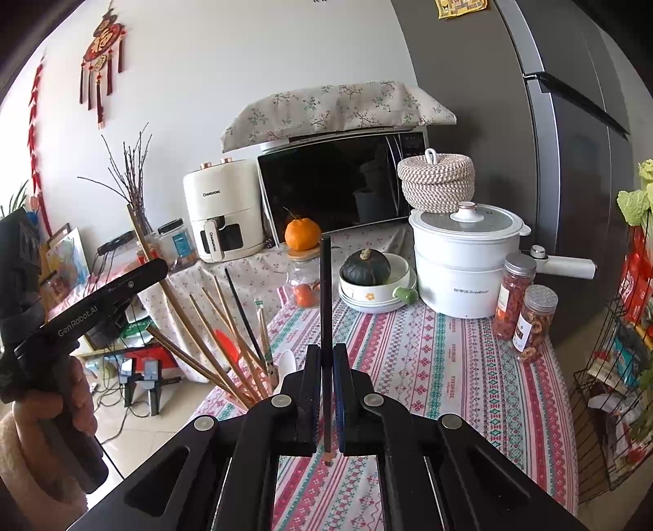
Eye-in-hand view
the dark squash near (365,268) - width (meters)	0.102
depth at the woven basket near (437,180) (meters)	0.397
true distance the white pot near (465,262) to the woven basket near (437,180) (meters)	0.158
